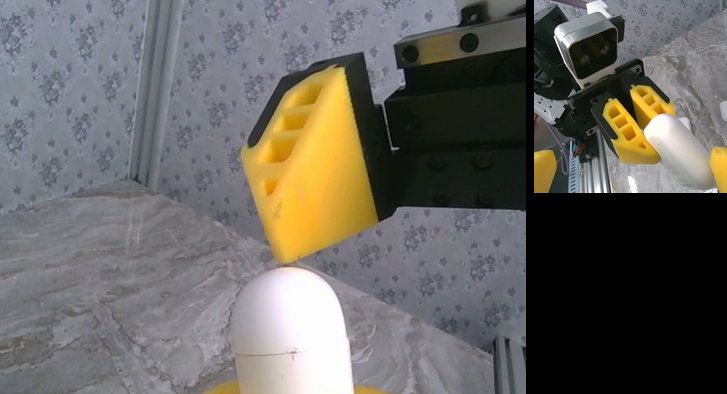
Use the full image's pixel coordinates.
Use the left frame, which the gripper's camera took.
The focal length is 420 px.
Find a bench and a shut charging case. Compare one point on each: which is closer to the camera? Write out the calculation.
Bench: at (54, 321), depth ≈ 44.4 cm
Shut charging case: at (292, 363), depth ≈ 6.8 cm
Comparison: 6.8 < 44.4
Answer: shut charging case
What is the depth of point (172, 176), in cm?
83.4
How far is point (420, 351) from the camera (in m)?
0.597
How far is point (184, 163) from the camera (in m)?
0.814
